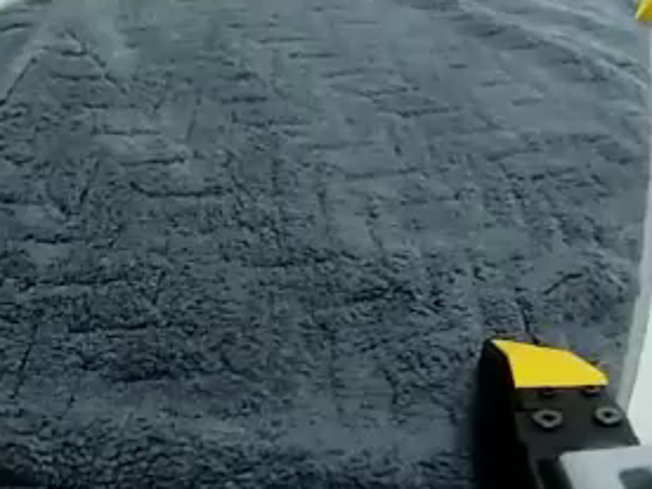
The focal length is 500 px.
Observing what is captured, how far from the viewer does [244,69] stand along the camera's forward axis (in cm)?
20.0

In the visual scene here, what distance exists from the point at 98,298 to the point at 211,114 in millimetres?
86

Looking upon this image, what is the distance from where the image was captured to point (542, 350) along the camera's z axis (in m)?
0.118

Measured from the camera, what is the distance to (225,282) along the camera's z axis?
13.6cm

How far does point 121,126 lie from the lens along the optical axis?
16.7 centimetres

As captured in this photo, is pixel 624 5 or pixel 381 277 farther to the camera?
pixel 624 5

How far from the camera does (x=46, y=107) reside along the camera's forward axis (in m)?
0.166

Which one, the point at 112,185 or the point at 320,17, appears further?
the point at 320,17

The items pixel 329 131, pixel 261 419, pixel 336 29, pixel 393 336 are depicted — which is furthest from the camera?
pixel 336 29

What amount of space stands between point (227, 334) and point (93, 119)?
100 mm

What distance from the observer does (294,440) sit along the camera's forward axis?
4.44 inches

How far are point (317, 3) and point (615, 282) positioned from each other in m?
0.201

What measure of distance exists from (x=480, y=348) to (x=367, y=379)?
3.5cm

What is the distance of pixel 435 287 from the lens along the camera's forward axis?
0.481 feet

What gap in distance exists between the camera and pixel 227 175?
6.32 inches

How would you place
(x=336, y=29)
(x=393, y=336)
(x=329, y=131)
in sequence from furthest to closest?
(x=336, y=29) → (x=329, y=131) → (x=393, y=336)

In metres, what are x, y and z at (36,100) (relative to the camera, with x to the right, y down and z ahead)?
(-0.113, -0.054, 0.168)

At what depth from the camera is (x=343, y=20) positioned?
0.239 metres

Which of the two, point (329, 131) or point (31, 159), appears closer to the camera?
point (31, 159)

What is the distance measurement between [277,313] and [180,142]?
0.240 ft

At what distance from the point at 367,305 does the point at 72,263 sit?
8.4 cm

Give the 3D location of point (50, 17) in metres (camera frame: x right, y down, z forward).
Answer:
(-0.138, -0.113, 0.208)

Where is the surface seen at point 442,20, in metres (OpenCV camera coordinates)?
(0.071, -0.120, 0.258)
